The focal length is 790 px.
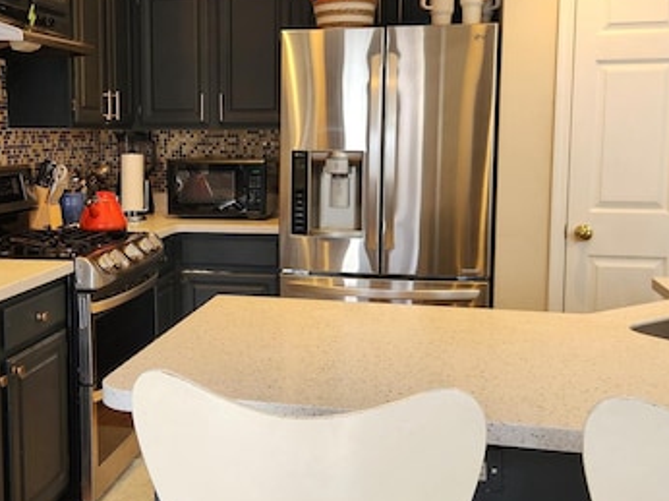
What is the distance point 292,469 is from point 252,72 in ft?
10.3

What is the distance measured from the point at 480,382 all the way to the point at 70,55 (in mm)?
2487

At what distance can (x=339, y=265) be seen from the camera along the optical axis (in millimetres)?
3491

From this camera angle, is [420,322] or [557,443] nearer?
[557,443]

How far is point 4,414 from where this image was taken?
225 cm

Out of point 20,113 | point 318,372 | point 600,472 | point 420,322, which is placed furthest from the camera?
point 20,113

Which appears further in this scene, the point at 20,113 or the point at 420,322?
the point at 20,113

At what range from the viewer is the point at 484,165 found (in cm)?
336

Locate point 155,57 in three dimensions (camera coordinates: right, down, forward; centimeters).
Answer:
(-91, -99, 395)

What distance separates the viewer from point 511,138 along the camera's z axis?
3.39m

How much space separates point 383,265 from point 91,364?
4.37 feet

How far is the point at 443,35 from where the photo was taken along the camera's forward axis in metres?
3.30

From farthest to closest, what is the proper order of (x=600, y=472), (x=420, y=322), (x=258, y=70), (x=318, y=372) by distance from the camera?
(x=258, y=70)
(x=420, y=322)
(x=318, y=372)
(x=600, y=472)

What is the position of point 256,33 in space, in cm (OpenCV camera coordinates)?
(-39, -108, 390)

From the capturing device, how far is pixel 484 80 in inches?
131

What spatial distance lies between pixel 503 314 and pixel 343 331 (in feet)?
1.48

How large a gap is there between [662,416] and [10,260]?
2206 mm

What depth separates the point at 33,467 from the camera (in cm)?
243

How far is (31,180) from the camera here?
3.34 m

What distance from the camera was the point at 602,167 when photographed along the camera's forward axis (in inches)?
132

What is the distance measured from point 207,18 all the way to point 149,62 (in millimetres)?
372

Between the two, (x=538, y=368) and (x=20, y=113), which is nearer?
(x=538, y=368)

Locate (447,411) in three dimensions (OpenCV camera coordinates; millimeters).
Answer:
(131, 190, 984)
